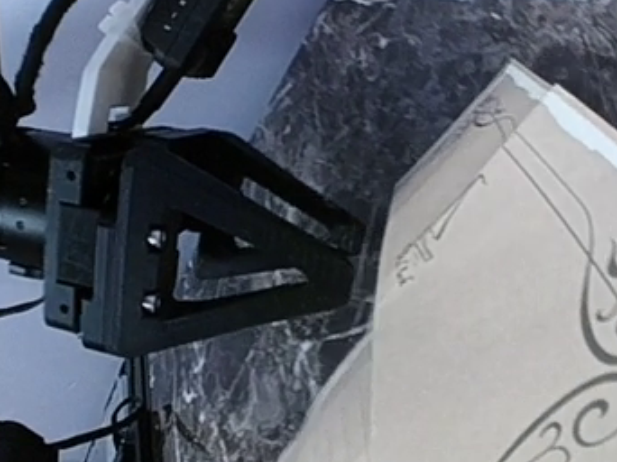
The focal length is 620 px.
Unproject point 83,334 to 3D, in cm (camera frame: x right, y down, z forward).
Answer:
(-7.4, 3.3, 19.3)

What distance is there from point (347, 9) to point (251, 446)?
10.91 inches

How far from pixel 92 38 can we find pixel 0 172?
0.267 metres

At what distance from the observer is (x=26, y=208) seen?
8.47 inches

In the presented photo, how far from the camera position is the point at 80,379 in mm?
632

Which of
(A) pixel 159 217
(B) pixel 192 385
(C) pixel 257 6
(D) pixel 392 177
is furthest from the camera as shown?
(C) pixel 257 6

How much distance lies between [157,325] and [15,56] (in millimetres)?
349

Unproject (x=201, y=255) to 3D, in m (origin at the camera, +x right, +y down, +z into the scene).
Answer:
(-0.046, 0.010, 0.265)

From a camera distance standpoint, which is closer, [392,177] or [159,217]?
[159,217]

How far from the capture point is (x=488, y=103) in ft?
0.751

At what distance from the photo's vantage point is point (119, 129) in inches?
8.85

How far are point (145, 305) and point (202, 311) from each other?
19 mm

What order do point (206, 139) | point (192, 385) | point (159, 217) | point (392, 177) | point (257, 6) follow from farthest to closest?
point (257, 6) → point (192, 385) → point (392, 177) → point (206, 139) → point (159, 217)

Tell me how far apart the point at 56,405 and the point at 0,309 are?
157 millimetres

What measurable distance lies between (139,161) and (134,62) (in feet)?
0.173

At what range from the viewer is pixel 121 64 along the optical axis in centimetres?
21.1

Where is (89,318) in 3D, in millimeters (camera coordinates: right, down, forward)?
(-72, 28, 192)

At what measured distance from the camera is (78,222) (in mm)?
189

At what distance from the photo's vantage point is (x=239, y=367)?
1.182 ft

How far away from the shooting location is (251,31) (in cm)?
47.6

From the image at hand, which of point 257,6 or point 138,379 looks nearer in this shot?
point 257,6

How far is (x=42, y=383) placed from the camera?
623mm
